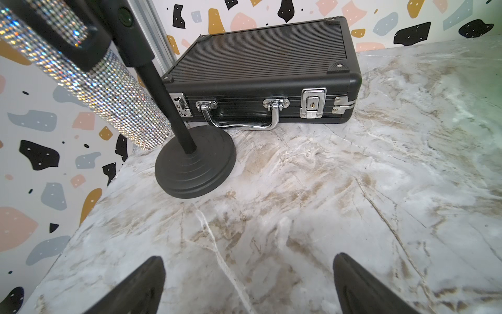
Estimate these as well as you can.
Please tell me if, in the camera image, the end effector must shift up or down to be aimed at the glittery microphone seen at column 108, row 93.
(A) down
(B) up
(B) up
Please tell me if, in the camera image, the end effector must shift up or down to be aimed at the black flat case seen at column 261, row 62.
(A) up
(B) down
(A) up
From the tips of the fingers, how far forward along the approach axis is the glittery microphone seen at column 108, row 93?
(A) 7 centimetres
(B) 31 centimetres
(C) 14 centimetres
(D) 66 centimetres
(A) 7 centimetres
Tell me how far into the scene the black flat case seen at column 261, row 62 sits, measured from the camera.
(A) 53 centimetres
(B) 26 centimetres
(B) 26 centimetres
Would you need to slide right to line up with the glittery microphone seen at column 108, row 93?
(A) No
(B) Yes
(A) No
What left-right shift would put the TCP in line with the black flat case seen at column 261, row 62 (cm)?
right 2 centimetres
